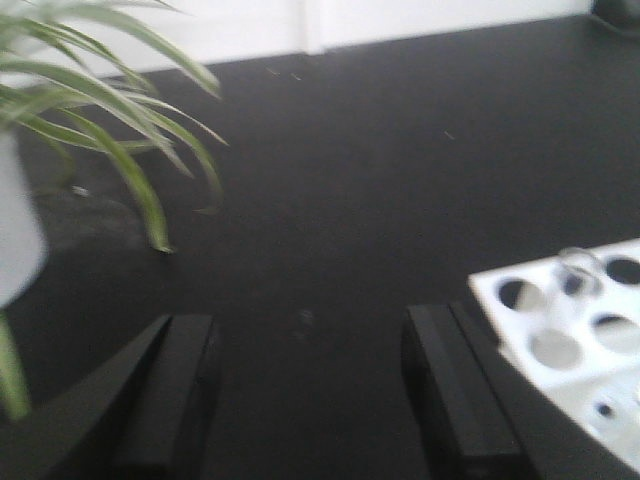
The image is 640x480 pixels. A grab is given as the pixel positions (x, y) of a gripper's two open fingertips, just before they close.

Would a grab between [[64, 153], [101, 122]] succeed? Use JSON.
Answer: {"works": true}

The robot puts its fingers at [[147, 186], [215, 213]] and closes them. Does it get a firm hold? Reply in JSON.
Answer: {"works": false, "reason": "finger_hits_object"}

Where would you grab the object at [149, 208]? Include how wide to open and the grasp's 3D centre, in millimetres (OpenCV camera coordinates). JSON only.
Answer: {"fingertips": [[71, 132], [143, 155]], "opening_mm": 84, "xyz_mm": [-168, -61, 408]}

